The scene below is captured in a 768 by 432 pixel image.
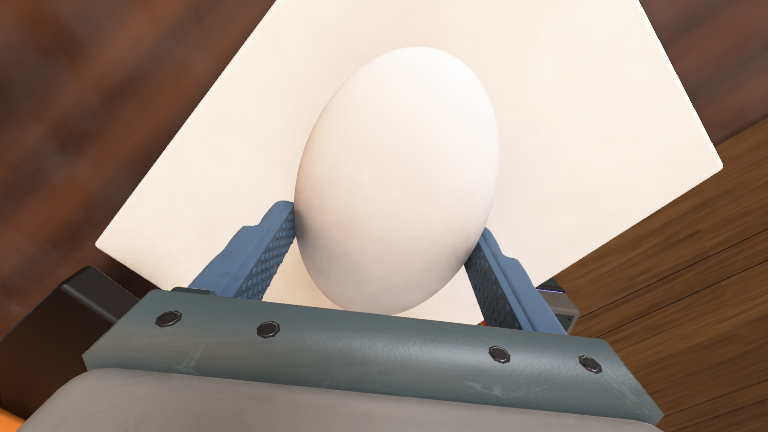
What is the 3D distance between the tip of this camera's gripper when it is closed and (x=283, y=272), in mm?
115

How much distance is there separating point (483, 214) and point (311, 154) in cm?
7.7

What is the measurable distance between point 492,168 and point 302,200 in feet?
0.273

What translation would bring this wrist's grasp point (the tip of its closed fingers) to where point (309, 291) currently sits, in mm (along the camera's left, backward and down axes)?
(58, -87, 52)

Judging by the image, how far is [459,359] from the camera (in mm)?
67

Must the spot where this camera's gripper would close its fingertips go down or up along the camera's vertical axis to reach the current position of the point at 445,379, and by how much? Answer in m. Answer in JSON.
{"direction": "down", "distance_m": 0.025}

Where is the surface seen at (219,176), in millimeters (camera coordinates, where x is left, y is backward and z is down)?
(109, -210, -26)

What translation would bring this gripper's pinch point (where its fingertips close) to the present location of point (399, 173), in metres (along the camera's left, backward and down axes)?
(-0.007, 0.042, -0.024)

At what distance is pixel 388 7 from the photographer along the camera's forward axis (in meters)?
0.168

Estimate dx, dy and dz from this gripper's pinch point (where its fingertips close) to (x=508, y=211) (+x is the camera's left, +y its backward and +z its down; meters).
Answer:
(-0.087, -0.055, -0.010)

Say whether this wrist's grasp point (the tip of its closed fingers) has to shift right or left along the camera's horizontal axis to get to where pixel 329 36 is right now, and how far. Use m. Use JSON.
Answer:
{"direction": "left", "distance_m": 0.029}

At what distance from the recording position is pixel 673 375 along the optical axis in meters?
1.399

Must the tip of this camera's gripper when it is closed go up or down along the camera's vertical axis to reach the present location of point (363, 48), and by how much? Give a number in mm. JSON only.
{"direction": "up", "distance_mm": 101}

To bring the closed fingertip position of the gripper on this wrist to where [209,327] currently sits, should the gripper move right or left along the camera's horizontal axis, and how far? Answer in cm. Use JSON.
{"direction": "left", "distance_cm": 3.5}

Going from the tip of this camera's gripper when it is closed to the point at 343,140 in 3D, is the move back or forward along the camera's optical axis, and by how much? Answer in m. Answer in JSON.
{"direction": "back", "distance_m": 0.040}

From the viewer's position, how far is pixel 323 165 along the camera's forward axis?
13.1 cm

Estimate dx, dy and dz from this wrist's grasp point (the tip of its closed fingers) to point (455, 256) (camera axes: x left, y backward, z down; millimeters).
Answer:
(-33, 23, 11)

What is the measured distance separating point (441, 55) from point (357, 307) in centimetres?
12.4

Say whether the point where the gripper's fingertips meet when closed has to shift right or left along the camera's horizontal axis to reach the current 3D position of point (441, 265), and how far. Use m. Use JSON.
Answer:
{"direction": "right", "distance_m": 0.027}

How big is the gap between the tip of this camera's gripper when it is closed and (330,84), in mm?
92
